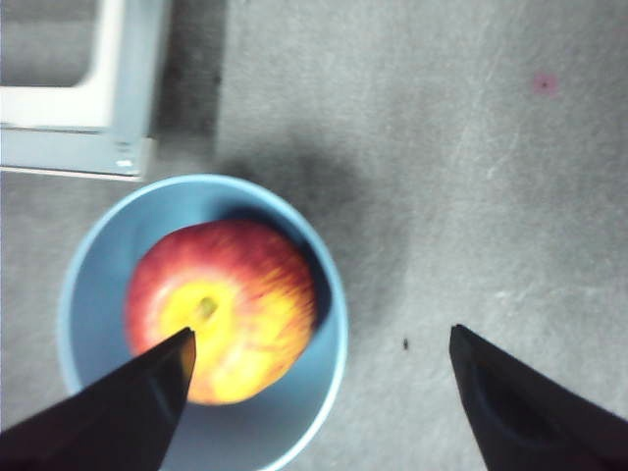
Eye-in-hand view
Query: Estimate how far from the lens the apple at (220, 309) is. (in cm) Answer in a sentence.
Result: The depth of the apple at (220, 309) is 16.0 cm.
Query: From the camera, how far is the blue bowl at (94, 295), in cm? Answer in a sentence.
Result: The blue bowl at (94, 295) lies at roughly 19.2 cm from the camera.
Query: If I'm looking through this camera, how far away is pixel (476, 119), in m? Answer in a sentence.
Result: In camera coordinates, pixel (476, 119) has a depth of 0.207 m.
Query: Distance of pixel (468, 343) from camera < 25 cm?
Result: yes
